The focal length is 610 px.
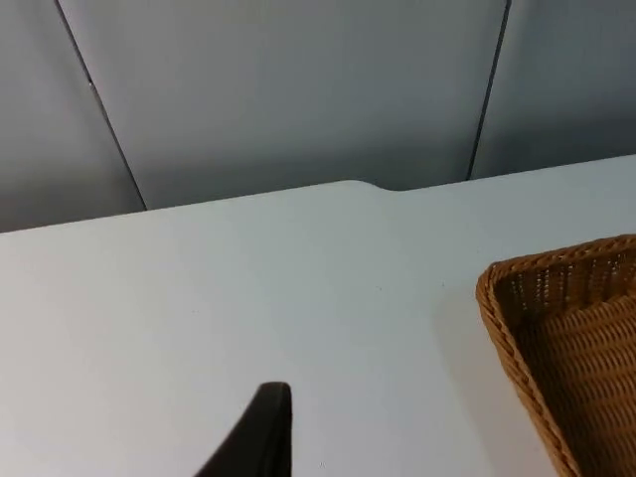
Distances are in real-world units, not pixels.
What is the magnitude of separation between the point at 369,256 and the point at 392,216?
0.06m

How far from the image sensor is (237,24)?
0.53 m

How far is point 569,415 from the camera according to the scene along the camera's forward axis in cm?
49.1

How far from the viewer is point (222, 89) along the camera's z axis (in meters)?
0.58

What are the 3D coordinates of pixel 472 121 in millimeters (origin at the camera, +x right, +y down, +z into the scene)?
(161, -136, 654)

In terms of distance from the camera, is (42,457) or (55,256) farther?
(55,256)

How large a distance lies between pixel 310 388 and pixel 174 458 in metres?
0.12

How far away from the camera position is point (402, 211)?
25.62 inches

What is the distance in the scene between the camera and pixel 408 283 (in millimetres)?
592

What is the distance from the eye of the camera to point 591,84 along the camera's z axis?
2.091ft

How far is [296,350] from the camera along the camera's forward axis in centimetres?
55.4

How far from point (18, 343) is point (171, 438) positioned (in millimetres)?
186

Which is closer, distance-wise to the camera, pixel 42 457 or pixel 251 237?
pixel 42 457

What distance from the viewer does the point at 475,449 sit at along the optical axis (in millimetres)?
489

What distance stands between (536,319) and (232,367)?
10.82 inches

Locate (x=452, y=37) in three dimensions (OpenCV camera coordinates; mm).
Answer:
(120, -195, 564)

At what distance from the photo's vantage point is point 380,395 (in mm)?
522

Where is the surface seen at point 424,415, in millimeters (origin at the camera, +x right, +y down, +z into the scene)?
(86, 139, 509)

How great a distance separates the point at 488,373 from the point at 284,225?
0.839 feet

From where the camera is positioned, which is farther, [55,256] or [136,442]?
[55,256]

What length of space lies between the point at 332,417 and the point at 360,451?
0.04 metres
